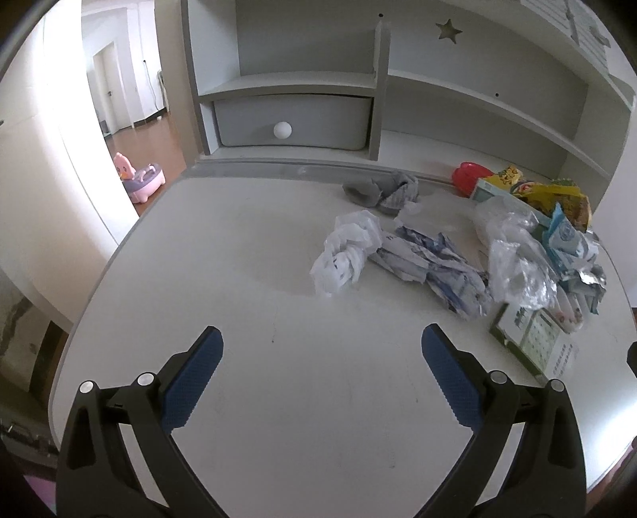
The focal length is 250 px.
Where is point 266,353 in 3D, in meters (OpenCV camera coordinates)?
(-0.032, 0.058, 0.142)

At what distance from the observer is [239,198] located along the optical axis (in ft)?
0.787

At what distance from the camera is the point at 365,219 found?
159mm

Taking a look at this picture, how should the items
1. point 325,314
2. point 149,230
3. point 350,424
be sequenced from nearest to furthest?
point 350,424 < point 325,314 < point 149,230

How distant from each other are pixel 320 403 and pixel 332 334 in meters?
0.045

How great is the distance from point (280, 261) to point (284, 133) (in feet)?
0.615

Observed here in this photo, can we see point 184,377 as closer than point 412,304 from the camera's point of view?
Yes

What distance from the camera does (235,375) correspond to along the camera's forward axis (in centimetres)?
13.1

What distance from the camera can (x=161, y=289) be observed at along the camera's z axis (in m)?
0.168

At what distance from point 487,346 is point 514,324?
0.090 ft

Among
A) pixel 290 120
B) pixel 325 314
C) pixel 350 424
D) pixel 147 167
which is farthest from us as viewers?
pixel 147 167

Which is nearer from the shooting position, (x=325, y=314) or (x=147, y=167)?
(x=325, y=314)

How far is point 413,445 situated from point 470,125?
0.472m

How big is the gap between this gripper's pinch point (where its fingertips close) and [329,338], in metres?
0.025

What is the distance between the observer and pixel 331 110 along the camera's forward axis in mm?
257

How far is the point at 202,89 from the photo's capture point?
23.6cm

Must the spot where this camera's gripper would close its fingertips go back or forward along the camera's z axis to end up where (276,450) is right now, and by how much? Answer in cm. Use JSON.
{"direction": "back", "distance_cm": 2.7}

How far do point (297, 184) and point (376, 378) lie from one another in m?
0.202

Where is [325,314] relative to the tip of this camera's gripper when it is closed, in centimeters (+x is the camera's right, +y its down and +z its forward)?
(0.5, 0.2, 3.0)

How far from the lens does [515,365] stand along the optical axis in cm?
12.4

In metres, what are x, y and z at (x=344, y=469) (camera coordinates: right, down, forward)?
(0.014, 0.115, 0.098)

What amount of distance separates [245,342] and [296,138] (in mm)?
255

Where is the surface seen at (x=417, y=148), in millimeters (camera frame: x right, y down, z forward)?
(159, -177, 350)

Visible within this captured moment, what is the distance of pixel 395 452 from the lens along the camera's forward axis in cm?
10.2

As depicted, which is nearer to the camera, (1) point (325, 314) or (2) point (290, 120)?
(1) point (325, 314)

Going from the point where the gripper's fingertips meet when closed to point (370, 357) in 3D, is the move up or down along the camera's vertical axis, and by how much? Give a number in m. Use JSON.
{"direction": "down", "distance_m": 0.026}

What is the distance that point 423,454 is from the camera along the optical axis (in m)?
0.098
